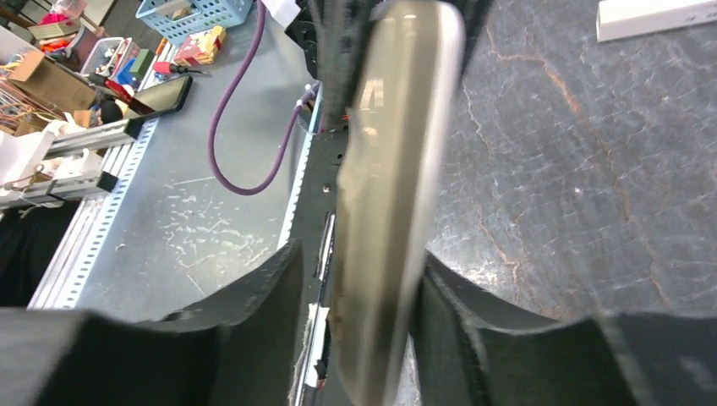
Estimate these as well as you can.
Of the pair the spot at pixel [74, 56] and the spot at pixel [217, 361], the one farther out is the spot at pixel [74, 56].
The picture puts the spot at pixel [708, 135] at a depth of 10.9 in.
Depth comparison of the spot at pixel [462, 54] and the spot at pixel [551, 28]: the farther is the spot at pixel [551, 28].
